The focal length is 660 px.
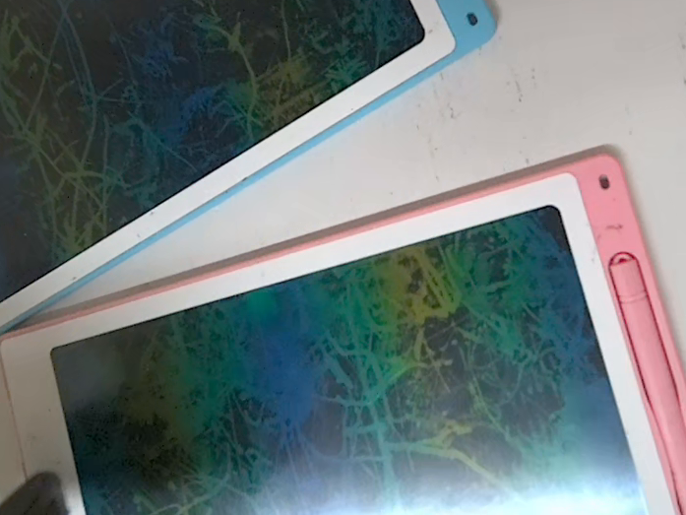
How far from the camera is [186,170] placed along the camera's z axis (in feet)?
0.91

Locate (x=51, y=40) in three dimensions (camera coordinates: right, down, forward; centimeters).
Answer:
(-13.0, -9.2, 29.0)

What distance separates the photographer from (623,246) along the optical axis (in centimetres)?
22.7

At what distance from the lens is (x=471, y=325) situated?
0.810 feet

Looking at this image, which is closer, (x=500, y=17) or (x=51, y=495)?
(x=51, y=495)

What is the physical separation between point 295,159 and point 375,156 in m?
0.03

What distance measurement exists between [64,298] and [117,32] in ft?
0.37

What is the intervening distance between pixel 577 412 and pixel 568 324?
28 mm

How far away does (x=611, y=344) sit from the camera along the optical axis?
0.23m

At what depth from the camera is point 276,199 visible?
267 millimetres

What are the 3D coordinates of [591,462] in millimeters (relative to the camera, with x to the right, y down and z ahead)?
(87, 64, 240)

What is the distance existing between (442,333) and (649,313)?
0.235 feet

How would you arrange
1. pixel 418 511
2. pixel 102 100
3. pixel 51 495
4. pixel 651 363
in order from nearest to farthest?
pixel 51 495, pixel 651 363, pixel 418 511, pixel 102 100

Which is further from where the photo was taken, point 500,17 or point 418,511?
point 418,511

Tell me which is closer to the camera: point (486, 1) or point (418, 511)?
point (486, 1)

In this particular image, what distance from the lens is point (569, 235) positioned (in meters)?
0.23

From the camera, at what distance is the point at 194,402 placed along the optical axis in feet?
0.95

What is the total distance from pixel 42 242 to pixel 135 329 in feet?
0.19

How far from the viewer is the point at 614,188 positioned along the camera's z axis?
225mm

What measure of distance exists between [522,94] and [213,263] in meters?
0.14

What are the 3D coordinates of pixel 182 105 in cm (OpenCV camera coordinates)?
(-6.7, -6.0, 27.4)

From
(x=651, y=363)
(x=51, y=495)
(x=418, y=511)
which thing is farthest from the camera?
(x=418, y=511)

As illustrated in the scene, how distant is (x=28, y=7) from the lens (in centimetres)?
29.2
